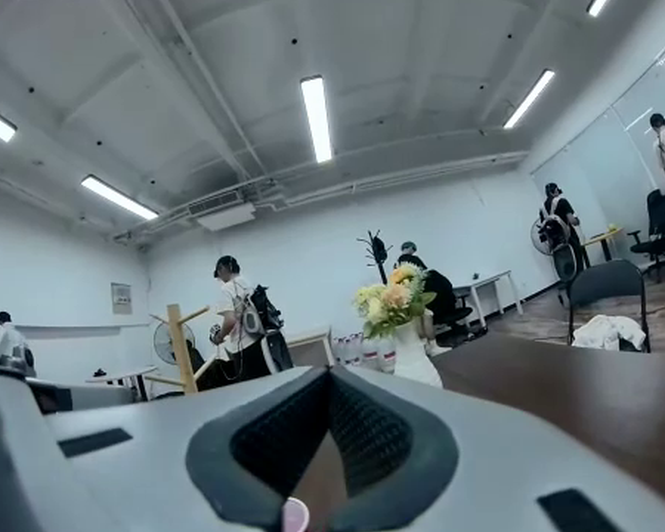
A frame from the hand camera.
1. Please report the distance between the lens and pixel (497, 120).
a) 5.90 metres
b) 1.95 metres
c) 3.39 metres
c
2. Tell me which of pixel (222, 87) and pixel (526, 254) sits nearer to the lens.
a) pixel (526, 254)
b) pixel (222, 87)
b
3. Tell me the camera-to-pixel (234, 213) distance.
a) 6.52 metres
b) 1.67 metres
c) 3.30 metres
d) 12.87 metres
c
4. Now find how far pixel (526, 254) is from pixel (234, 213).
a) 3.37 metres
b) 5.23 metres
b
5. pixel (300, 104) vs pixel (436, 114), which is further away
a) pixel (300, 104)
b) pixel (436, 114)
b
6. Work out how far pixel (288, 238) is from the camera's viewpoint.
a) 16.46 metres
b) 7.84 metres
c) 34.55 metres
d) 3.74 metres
d
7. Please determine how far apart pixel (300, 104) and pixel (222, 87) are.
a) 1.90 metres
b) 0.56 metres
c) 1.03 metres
c
